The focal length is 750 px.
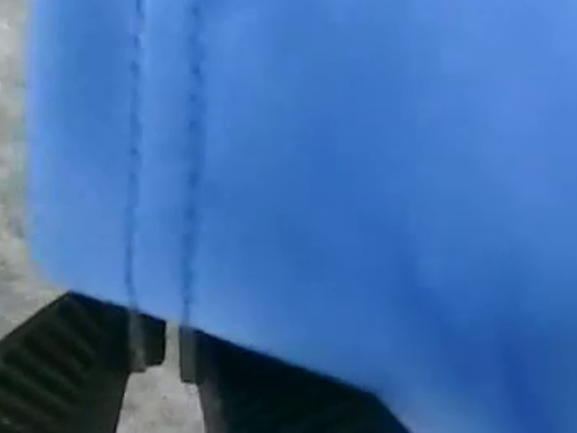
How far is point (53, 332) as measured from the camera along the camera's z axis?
10.6 cm

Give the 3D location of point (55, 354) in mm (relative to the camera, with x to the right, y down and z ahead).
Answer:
(-32, 19, 102)

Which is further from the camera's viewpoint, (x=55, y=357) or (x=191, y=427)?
(x=191, y=427)

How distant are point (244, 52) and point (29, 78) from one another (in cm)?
3.3

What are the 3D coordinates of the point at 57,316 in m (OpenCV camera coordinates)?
(-0.034, 0.015, 0.110)

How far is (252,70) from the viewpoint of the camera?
9.4 cm

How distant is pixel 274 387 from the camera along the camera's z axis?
0.332 ft

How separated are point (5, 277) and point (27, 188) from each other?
21 mm

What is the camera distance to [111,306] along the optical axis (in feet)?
0.388

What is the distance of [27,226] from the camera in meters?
0.120

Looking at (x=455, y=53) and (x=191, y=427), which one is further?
(x=191, y=427)

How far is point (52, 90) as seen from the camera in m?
0.101

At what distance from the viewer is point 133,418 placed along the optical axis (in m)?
0.141

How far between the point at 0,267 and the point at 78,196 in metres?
0.027

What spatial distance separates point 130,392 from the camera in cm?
13.7

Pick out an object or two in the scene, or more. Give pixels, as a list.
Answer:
- blue shirt (387,88)
